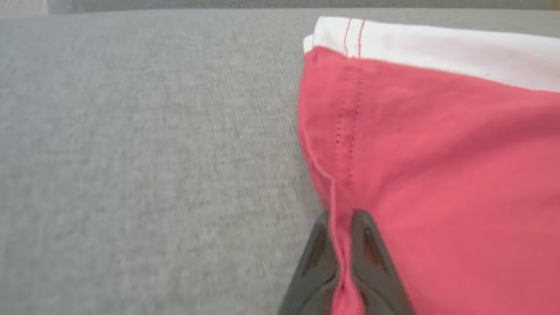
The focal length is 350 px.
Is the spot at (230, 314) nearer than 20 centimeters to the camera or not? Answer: Yes
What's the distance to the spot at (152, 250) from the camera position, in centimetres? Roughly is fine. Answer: 10 centimeters
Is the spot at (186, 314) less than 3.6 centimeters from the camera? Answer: No
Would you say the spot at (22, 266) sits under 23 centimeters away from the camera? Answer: Yes
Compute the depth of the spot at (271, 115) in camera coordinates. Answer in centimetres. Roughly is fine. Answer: 13 centimeters
